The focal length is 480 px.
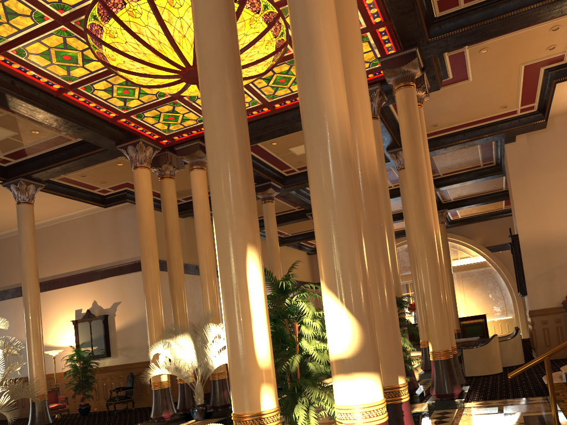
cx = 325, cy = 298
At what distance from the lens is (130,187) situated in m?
13.4

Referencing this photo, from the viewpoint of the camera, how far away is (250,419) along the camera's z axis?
3491mm

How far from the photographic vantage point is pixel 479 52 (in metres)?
8.88

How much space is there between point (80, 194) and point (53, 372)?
6.03 m

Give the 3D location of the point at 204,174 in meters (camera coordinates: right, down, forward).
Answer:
(-2.61, -2.71, 10.53)

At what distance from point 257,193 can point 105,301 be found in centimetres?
579

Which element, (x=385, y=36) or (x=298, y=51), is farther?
(x=385, y=36)

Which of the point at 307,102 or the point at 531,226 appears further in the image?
the point at 531,226

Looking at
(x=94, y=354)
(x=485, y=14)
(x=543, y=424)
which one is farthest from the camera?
(x=94, y=354)

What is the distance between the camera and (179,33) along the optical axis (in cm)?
654

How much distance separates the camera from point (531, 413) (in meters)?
6.47

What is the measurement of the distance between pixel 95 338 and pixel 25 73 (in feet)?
29.1

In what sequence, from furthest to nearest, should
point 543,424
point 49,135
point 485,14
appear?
point 49,135 → point 485,14 → point 543,424

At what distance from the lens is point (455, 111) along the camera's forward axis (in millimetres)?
11293

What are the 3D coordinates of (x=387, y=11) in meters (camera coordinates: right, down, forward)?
(0.93, -4.30, 7.23)

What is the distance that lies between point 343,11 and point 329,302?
2726mm

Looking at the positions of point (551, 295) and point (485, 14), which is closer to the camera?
point (485, 14)

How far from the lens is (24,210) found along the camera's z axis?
11.1 metres

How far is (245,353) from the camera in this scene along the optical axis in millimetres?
3536

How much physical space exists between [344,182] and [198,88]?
18.4 feet

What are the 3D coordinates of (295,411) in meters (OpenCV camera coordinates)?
(-0.20, 0.94, 3.96)

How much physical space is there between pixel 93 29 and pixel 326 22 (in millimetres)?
4873

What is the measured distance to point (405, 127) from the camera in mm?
8016
